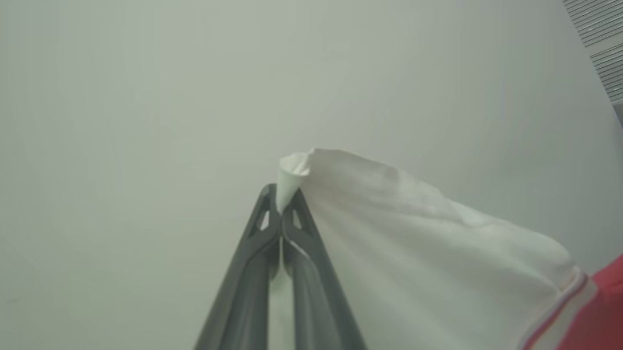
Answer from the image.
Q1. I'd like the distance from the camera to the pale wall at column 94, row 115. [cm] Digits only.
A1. 47.2

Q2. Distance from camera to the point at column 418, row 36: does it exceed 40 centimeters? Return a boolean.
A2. True

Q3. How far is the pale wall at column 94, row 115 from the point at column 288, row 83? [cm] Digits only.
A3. 34.8

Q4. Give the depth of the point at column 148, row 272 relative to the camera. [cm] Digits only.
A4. 47.4

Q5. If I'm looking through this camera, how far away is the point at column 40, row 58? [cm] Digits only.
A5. 46.3

